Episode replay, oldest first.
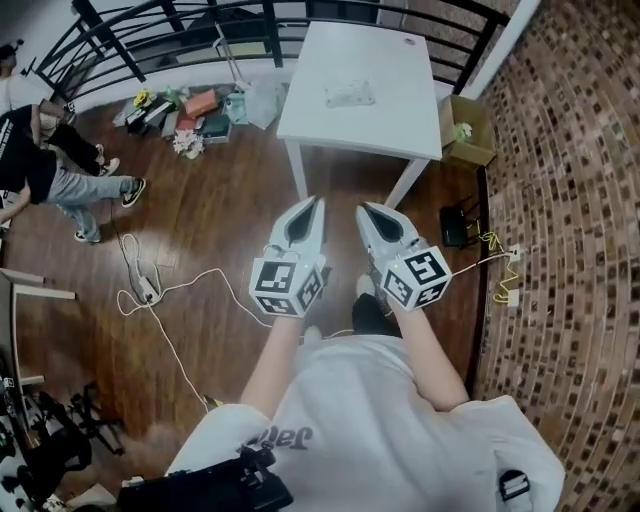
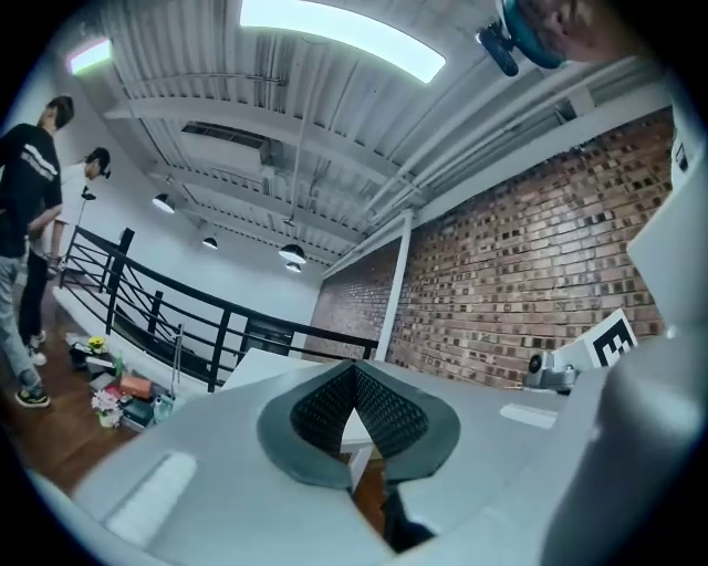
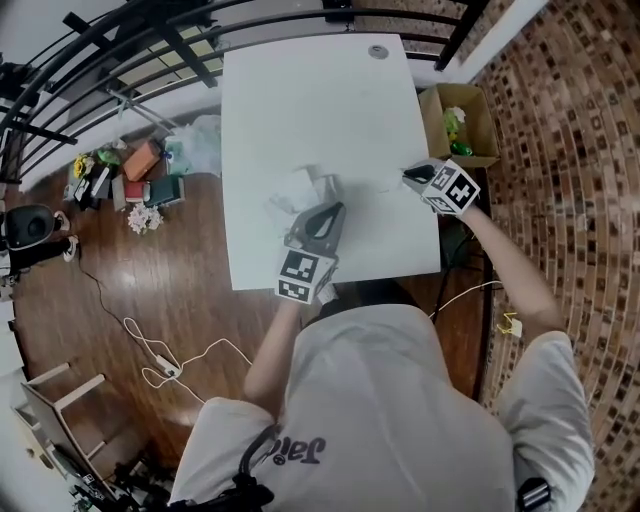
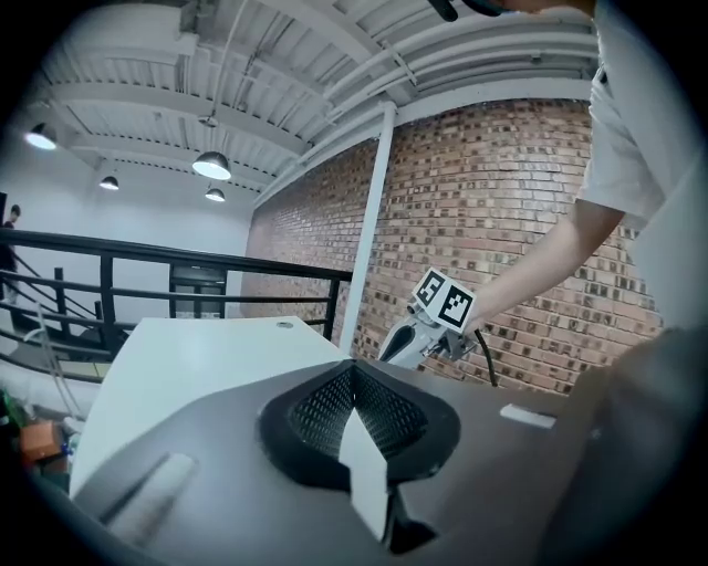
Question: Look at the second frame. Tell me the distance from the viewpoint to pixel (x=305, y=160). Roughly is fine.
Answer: Roughly 2.1 m from the viewpoint.

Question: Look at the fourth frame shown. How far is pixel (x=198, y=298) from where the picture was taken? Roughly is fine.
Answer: Looks like 0.7 m.

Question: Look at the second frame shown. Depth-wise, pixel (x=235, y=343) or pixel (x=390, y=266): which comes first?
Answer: It looks like pixel (x=390, y=266) is nearer.

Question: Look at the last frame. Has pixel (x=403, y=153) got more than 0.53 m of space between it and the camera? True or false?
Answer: true

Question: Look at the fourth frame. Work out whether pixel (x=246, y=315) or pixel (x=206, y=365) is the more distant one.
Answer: Pixel (x=246, y=315) sits farther back.

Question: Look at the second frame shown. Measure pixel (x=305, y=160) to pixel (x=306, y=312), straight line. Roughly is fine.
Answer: 5.3 m

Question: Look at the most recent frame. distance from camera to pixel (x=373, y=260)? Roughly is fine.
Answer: About 1.3 m.

